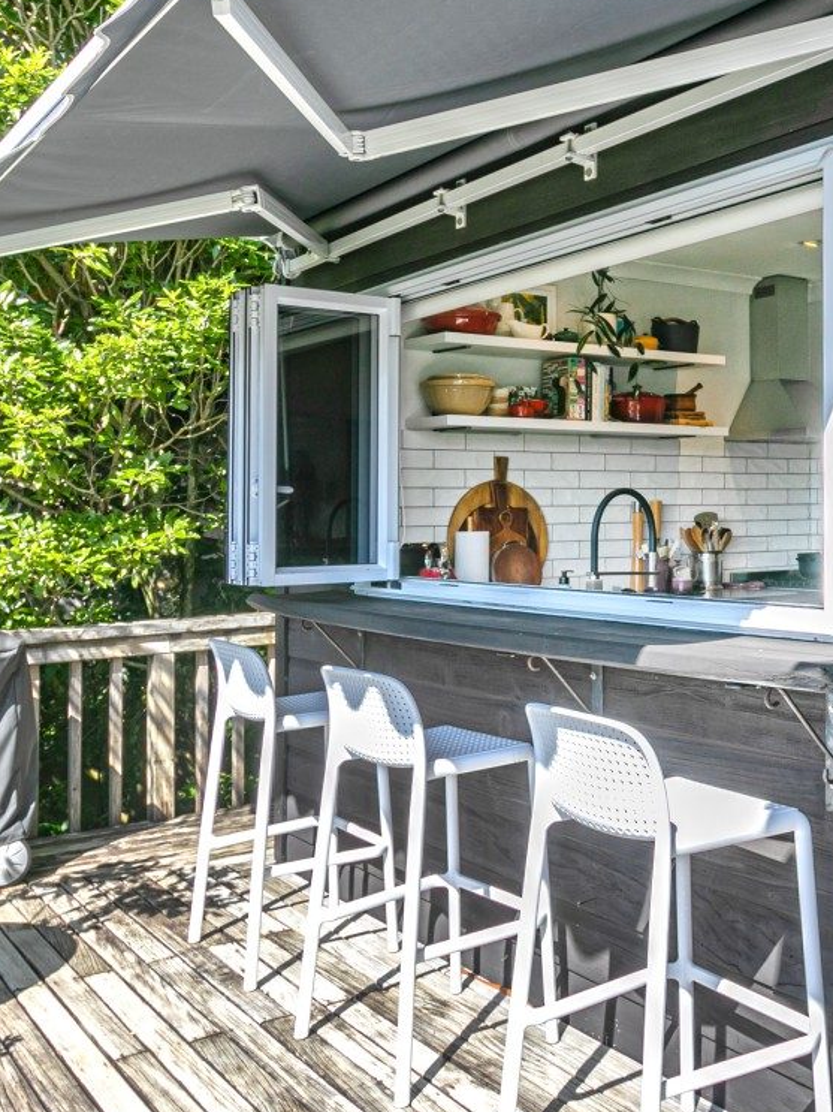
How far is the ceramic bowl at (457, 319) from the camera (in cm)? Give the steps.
Edge pixels: (422, 319), (501, 321)
Actual span: about 29.1 cm
Span in the image = sqrt((501 - 422)^2 + (321 - 319)^2) = 79 px
Focal length: about 1280 px
Depth = focal length * actual span / span in the image = 1280 * 29.1 / 79 = 471.5 cm
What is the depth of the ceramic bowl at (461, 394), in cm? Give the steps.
Edge pixels: (419, 387), (494, 387)
Actual span: about 28.4 cm
Span in the image = 494 - 419 = 75 px
Depth = focal length * actual span / span in the image = 1280 * 28.4 / 75 = 484.7 cm
